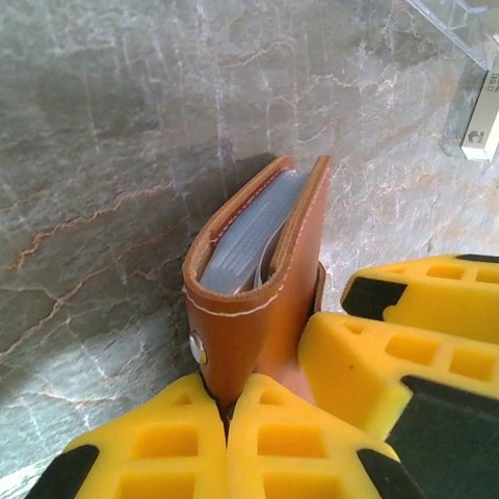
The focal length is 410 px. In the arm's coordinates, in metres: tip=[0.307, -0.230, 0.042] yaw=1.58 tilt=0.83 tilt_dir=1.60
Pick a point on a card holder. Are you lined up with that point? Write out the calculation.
Card holder: at (247, 332)
Spot straight below the gripper: (141, 344)
Offset right in the image ≈ -0.003 m
Offset up in the image ≈ 0.026 m
Image right, in the arm's axes = (cos(yaw), sin(yaw)) = (cos(1.58), sin(1.58)) = (-0.009, 1.000)
Image up, in the arm's axes = (-sin(yaw), cos(yaw)) = (-1.000, -0.009)
Move = offset right · image right + offset up · image up = -0.003 · (-0.009, 1.000) + 0.026 · (-1.000, -0.009) = (-0.026, -0.003) m
New position = tip + move = (0.307, -0.230) + (-0.026, -0.003) = (0.281, -0.233) m
Length of the move = √((-0.026)² + (-0.003)²) = 0.026 m
Lined up (within 0.02 m)? 0.026 ≥ 0.02, so no
